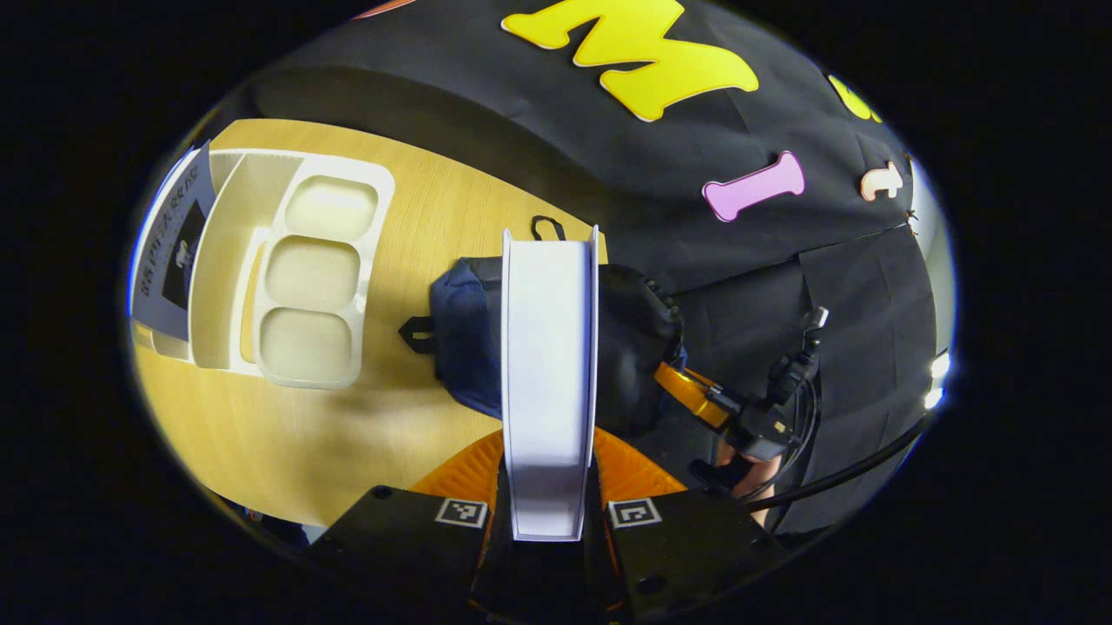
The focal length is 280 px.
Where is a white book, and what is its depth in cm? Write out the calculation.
Pixel: (550, 267)
Endpoints: (501, 383), (595, 384)
Apparent size = √((595 − 501)² + (384 − 383)²) = 94 px
True size ≈ 3.9 cm
Depth = focal length × true size / apparent size = 280 × 3.9 / 94 = 11.6 cm
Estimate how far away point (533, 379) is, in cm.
11.0
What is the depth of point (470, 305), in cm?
41.6
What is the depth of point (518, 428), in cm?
10.9
